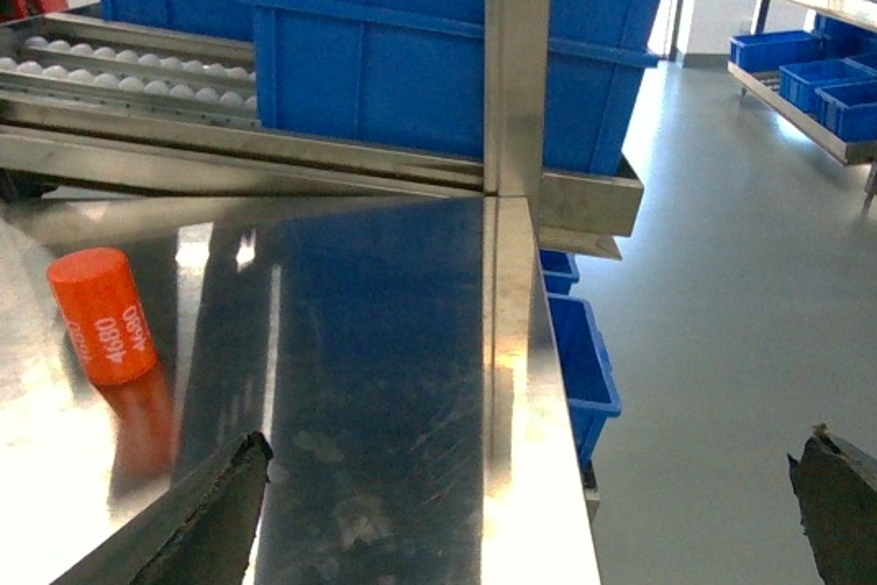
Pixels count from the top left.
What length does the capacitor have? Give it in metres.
0.093
